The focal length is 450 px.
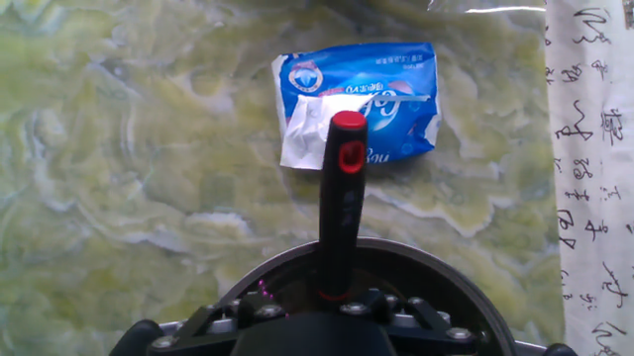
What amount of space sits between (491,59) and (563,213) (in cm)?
16.8

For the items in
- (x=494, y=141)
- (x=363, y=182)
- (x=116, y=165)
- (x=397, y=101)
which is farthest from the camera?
(x=494, y=141)

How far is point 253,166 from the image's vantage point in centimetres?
42.4

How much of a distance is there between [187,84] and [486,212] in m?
0.313

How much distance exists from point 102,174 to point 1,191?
3.46 inches

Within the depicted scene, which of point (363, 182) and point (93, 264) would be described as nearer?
point (363, 182)

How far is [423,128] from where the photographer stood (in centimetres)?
40.1

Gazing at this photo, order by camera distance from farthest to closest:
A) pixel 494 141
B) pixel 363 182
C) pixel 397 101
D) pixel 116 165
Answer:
pixel 494 141 → pixel 116 165 → pixel 397 101 → pixel 363 182

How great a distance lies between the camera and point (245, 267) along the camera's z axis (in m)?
0.421

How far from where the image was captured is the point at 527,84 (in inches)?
17.66

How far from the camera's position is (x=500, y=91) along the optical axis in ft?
1.463

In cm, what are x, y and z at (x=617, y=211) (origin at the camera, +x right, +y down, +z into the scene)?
(29.8, 3.7, 45.0)

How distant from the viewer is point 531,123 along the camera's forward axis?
0.447 m

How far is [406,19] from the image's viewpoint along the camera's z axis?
17.32 inches

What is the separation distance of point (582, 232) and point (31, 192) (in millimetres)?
522

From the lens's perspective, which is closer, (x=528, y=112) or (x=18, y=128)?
(x=18, y=128)

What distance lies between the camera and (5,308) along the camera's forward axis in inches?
15.73

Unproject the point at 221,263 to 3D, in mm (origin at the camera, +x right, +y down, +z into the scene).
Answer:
(-92, 84, 419)

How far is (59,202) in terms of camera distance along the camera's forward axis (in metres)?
0.407

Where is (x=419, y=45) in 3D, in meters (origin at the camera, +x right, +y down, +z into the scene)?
(0.089, -0.115, 0.403)

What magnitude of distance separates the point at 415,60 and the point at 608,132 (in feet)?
0.723

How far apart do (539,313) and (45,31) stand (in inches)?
21.21

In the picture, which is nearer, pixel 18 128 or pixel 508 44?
pixel 18 128
